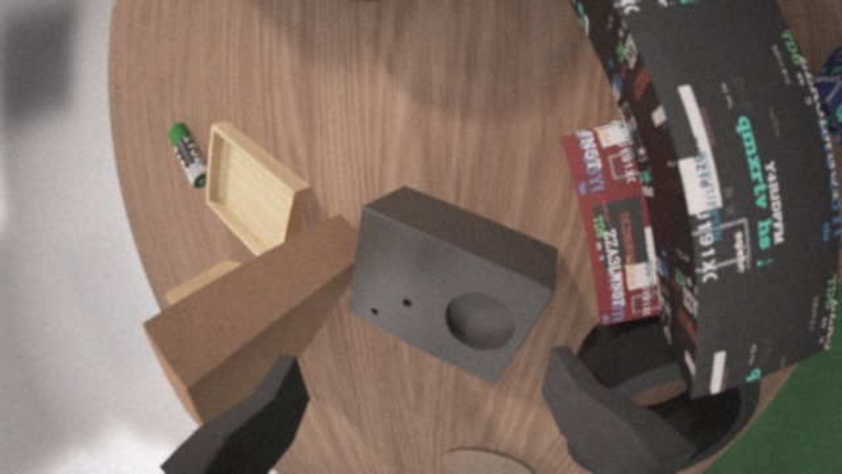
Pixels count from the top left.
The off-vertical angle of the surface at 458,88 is 90 degrees.
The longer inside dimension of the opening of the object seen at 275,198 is 9.6cm.
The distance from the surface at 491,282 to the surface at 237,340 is 9.5cm.
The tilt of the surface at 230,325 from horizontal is 90 degrees.
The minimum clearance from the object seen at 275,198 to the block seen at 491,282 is 6.1cm.
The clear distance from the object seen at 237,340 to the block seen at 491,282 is 0.9cm.
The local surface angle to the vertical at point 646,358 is 0 degrees.
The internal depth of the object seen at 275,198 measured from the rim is 1.1cm.
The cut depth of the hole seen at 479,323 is 0.6cm.
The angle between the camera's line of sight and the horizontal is 57 degrees.
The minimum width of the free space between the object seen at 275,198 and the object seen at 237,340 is 1.7cm.
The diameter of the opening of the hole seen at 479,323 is 2.9cm.
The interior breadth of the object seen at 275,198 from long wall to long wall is 6.6cm.
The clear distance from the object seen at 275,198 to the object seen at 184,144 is 1.2cm.
